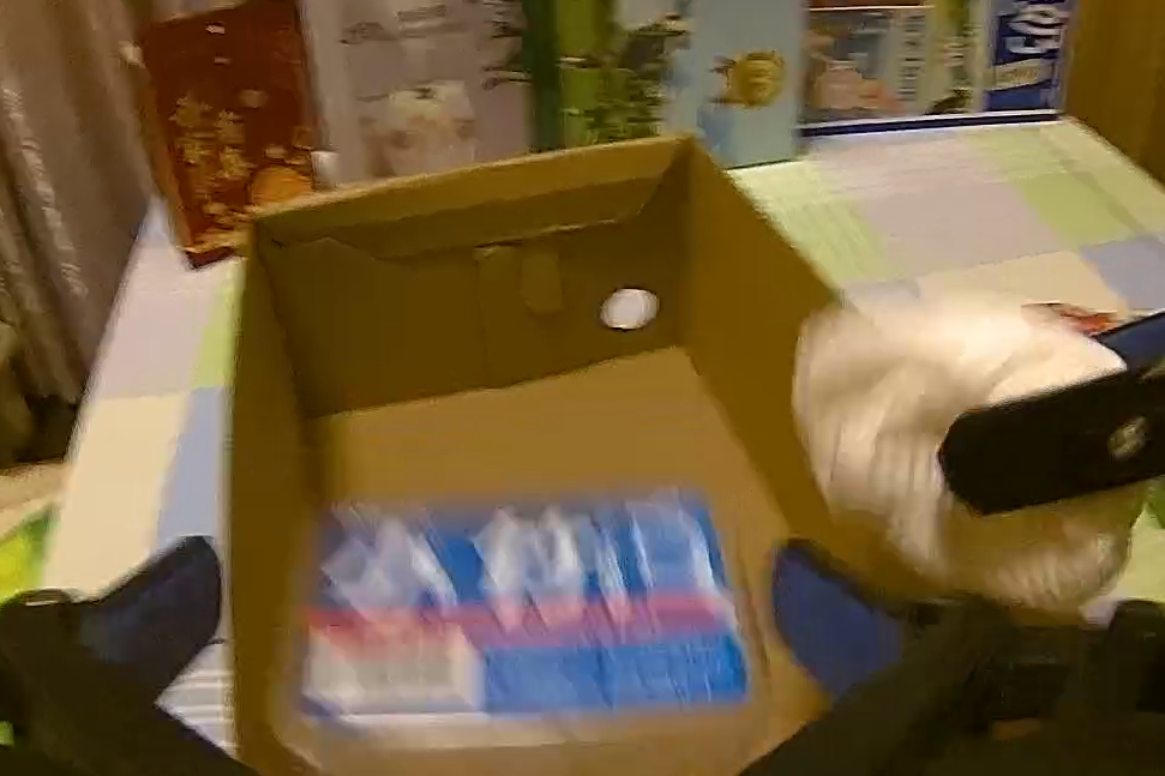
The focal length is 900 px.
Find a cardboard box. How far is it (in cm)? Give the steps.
Position in the image: (412, 16)
Opposite edges: (309, 64), (519, 34)
Apparent size = √((519 − 309)² + (64 − 34)²) = 212 px
True size ≈ 13.4 cm
Distance = focal length × true size ÷ apparent size = 900 × 13.4 ÷ 212 = 56.9 cm
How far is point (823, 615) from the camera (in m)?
0.116
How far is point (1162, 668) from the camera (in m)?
0.071
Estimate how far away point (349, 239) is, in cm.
40.9
